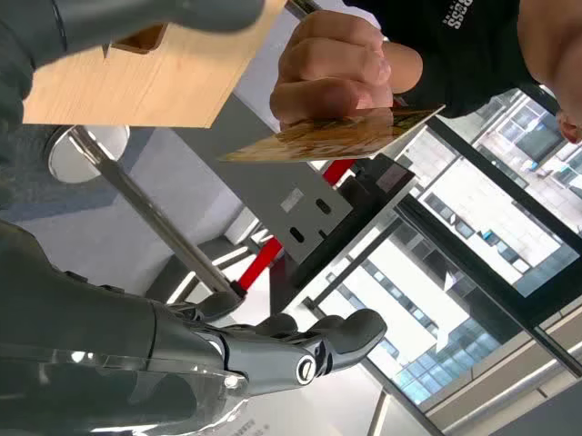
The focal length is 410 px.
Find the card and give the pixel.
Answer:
(337, 136)

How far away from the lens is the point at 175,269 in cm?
308.4

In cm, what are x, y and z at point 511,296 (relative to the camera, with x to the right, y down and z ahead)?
(162.7, 58.2, 303.0)

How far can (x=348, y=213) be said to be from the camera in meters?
0.97

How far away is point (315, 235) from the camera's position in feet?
3.29

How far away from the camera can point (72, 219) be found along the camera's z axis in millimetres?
1830

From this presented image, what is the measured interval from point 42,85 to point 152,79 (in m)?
0.13

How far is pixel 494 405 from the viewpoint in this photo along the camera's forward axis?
388.2 centimetres

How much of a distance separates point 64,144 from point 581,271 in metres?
3.19

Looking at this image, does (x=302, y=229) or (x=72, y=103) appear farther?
(x=302, y=229)

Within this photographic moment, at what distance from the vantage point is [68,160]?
5.011 ft

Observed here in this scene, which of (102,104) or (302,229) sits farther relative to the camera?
(302,229)

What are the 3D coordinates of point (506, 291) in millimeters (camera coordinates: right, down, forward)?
(1600, 544, 3043)

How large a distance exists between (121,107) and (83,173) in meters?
1.35

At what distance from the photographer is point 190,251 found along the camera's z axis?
4.742ft

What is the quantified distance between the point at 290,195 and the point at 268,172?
90mm

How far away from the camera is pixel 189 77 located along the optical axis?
52.0 cm

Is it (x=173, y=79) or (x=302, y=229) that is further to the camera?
(x=302, y=229)
